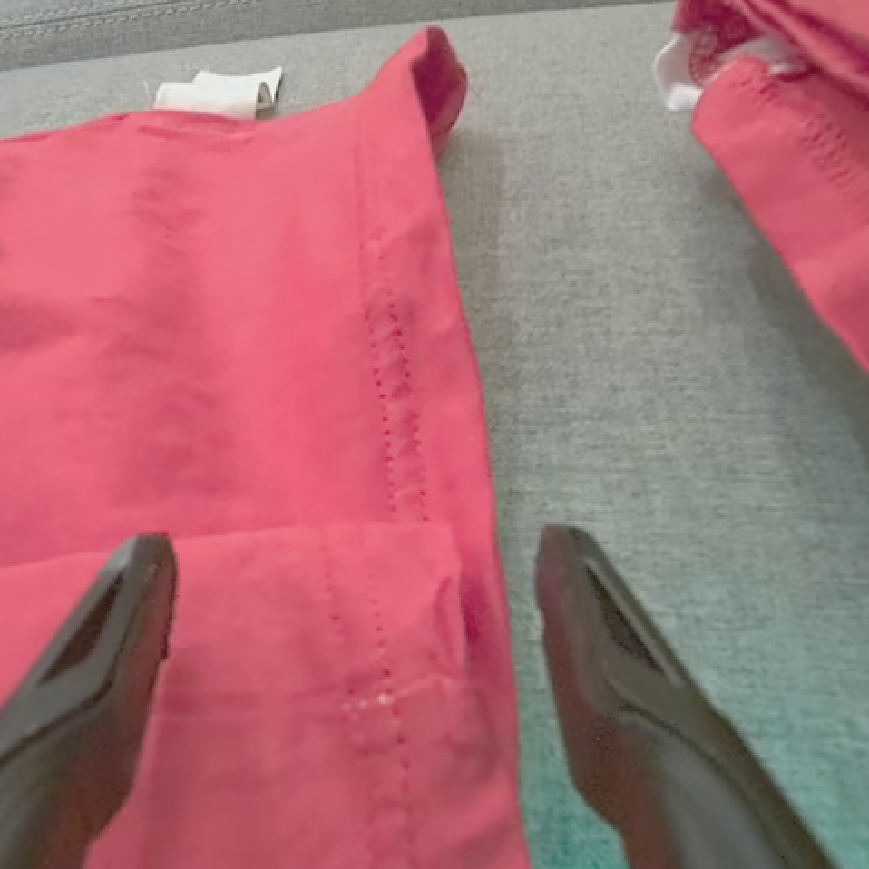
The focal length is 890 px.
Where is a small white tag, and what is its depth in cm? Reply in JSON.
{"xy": [218, 89], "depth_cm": 23.4}
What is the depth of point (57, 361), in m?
0.15
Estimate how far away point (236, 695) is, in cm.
10.0
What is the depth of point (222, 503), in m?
0.13
